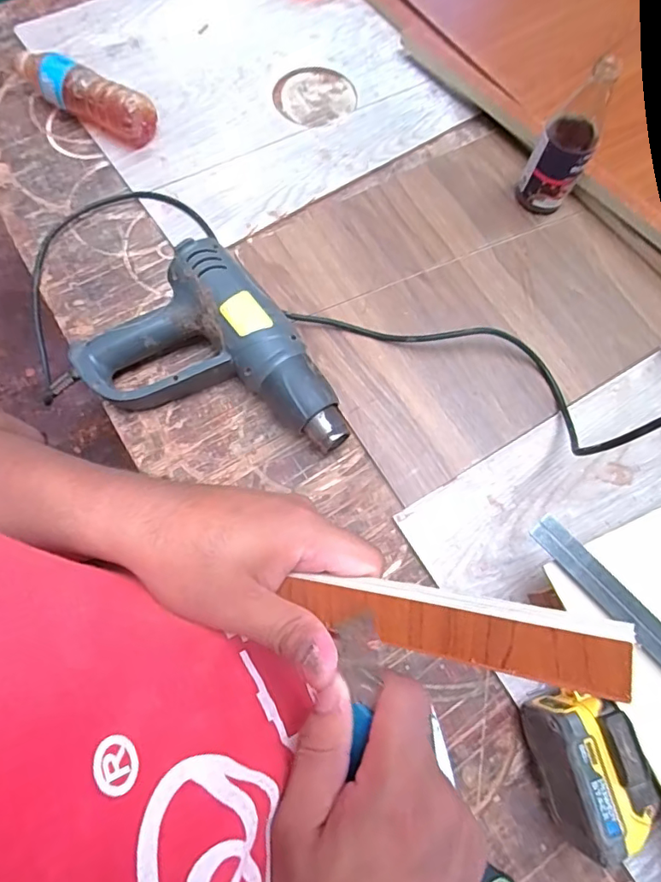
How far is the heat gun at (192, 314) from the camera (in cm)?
52.4
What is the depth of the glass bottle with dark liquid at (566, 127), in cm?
58.2
